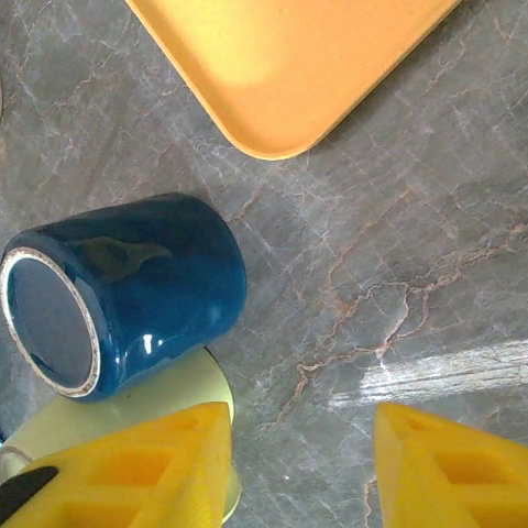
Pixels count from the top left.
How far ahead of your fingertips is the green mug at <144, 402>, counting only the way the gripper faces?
About 10.1 cm.

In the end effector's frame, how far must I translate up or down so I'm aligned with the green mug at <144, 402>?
Down by 9.2 cm.

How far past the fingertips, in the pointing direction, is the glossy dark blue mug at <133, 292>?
About 8.5 cm.

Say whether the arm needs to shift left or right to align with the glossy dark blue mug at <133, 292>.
Left.

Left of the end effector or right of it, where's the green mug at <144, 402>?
Left.

